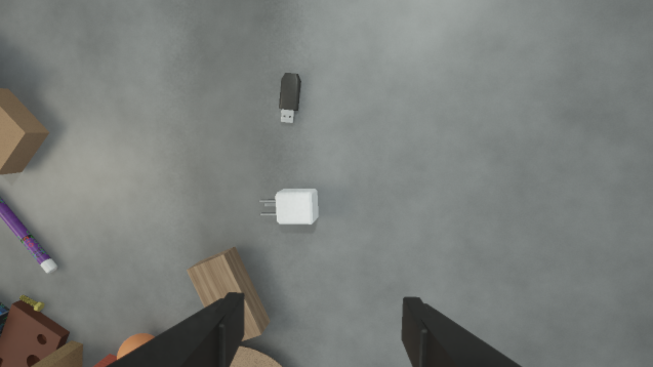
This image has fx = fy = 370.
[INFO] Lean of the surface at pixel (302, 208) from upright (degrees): 90
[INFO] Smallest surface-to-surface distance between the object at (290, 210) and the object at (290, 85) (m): 0.06
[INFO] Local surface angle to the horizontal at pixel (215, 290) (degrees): 0
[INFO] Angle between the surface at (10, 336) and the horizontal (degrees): 0
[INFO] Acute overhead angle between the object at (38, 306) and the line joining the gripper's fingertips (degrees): 20
